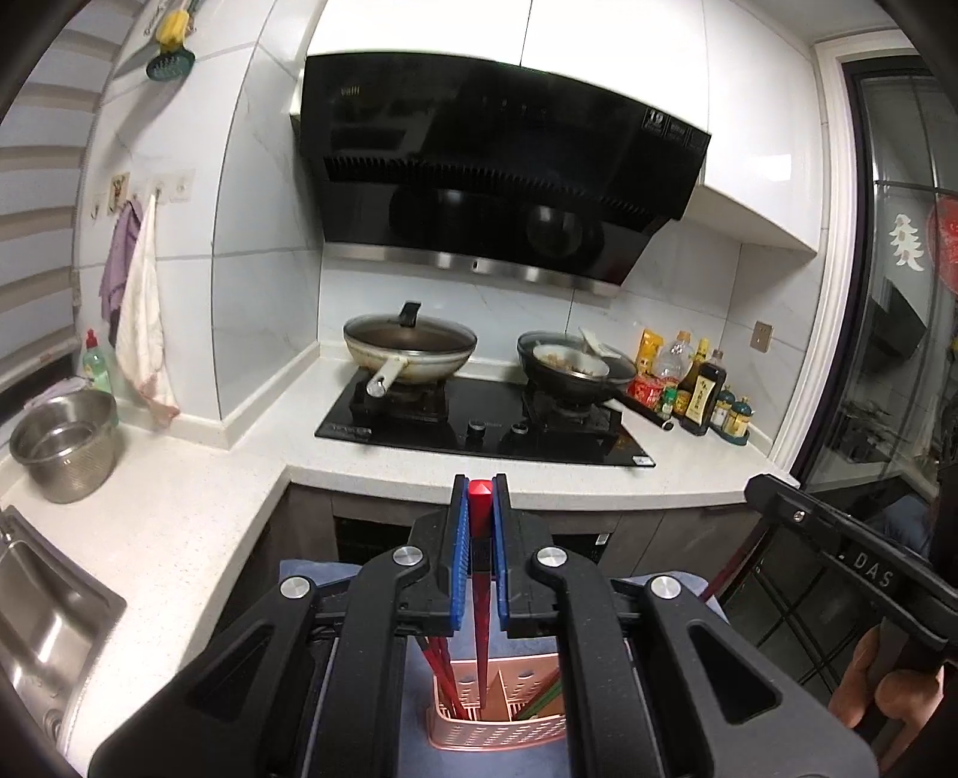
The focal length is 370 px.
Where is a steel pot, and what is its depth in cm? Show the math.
Pixel: (407, 347)
Opposite edges: (401, 309), (423, 382)
Apparent size = sqrt((423 - 401)^2 + (382 - 309)^2) = 76 px
Physical size: about 17.1 cm
Depth = focal length * physical size / apparent size = 370 * 17.1 / 76 = 83.3 cm
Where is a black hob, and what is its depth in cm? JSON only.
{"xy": [576, 433], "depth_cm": 87.6}
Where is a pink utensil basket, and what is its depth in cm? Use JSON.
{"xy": [524, 674], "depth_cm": 27.6}
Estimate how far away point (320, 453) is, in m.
0.640
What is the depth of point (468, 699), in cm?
28.9
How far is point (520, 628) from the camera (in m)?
0.065
